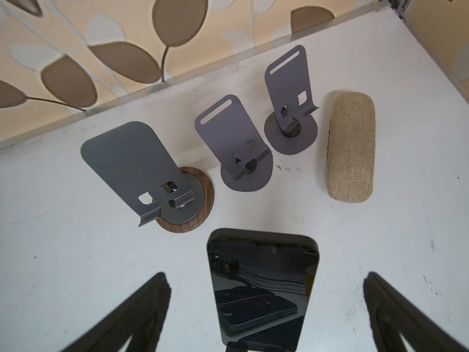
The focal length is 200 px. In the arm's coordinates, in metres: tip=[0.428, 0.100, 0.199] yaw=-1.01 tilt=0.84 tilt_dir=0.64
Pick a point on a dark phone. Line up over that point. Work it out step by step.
Dark phone: at (247, 313)
Spot straight below the gripper: (270, 277)
Offset right in the image ~ -0.020 m
Offset up in the image ~ -0.029 m
Image right, in the arm's axes = (cos(yaw), sin(yaw)) = (cos(-1.01), sin(-1.01)) = (0.532, -0.847)
Image up, in the arm's axes = (-sin(yaw), cos(yaw)) = (0.847, 0.532)
Move = offset right * image right + offset up * image up = -0.020 * (0.532, -0.847) + (-0.029) * (0.847, 0.532) = (-0.035, 0.002) m
Goal = tip + move = (0.428, 0.100) + (-0.035, 0.002) = (0.393, 0.102) m
Length of the move = sqrt((-0.035)**2 + 0.002**2) = 0.035 m
Already lined up (within 0.02 m)? 0.035 >= 0.02, so no
